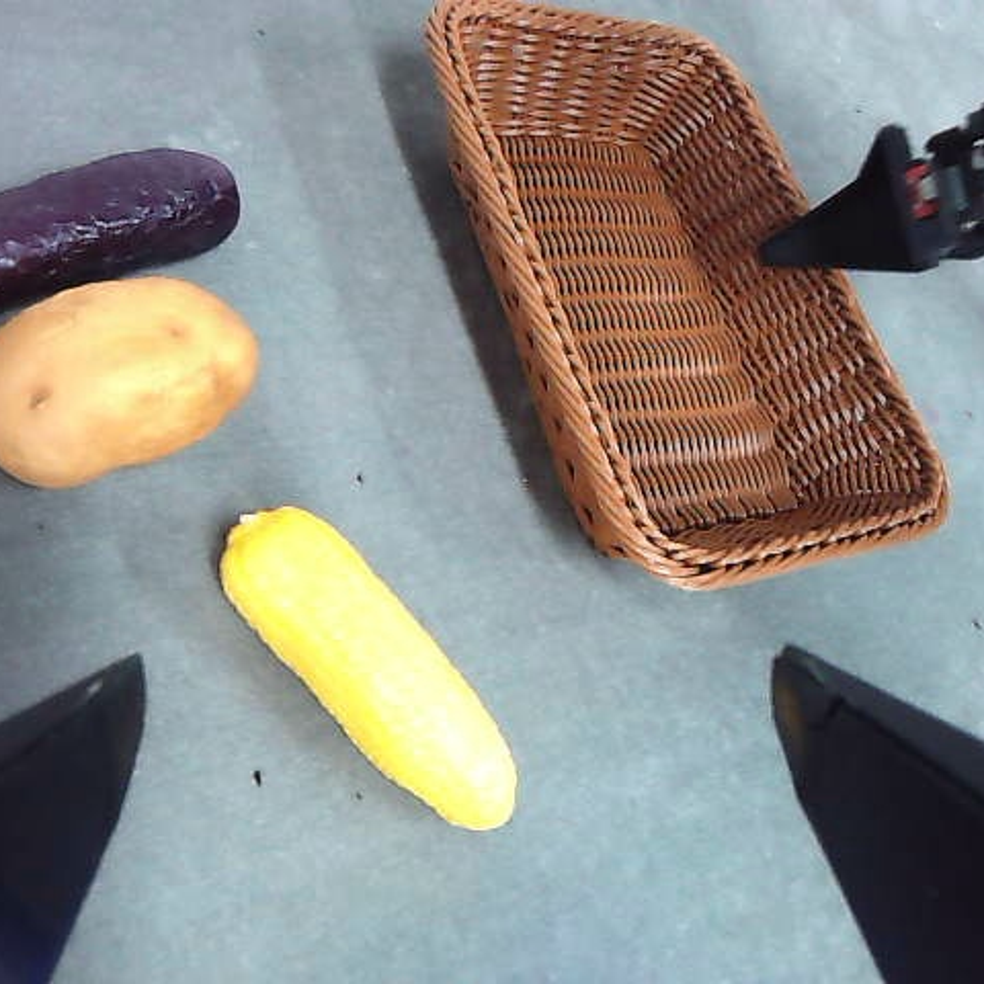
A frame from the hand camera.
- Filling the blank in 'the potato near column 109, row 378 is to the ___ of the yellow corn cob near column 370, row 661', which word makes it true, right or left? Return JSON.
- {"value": "left"}
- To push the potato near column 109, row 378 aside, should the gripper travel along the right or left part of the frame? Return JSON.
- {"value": "left"}
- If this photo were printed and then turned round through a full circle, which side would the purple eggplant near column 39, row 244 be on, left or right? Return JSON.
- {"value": "left"}
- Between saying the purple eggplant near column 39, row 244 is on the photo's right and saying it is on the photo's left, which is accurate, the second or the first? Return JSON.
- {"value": "the second"}
